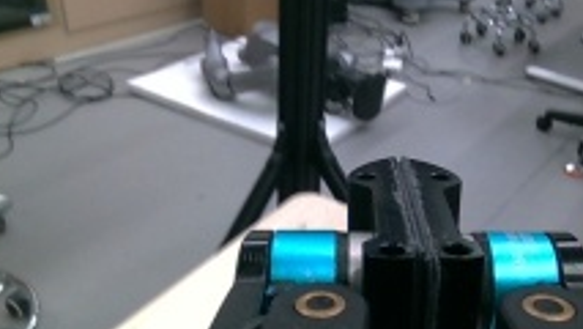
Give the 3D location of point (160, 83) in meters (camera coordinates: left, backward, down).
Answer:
(0.501, -2.358, -0.310)

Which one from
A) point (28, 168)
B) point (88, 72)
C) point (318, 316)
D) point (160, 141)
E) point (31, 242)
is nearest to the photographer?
point (318, 316)

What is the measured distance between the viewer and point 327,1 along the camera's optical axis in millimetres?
1228

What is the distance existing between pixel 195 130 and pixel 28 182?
555mm

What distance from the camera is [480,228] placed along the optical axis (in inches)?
63.14

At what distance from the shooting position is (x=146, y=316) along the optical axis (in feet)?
1.581

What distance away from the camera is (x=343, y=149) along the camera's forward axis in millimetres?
1978

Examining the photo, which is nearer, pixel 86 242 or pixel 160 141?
pixel 86 242

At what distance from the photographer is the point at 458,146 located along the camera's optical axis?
2.013 metres

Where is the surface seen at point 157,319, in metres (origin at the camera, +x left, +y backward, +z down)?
(0.106, -0.480, 0.124)

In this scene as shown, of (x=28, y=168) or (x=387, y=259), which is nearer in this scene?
(x=387, y=259)

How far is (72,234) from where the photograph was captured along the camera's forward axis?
1579mm

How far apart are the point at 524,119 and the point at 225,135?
3.693 ft

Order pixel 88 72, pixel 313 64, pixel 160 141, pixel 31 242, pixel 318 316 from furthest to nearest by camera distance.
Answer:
1. pixel 88 72
2. pixel 160 141
3. pixel 31 242
4. pixel 313 64
5. pixel 318 316

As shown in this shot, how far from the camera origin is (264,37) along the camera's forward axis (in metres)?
2.213

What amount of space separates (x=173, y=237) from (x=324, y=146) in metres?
0.485

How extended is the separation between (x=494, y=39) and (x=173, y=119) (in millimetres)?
1712

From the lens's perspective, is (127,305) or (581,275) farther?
(127,305)

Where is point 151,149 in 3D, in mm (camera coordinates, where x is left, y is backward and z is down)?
(447, -1976, -47)

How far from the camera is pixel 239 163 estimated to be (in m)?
1.903

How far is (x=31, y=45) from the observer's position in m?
2.562

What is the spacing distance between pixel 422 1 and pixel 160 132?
6.314 ft

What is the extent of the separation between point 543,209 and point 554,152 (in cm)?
38.7
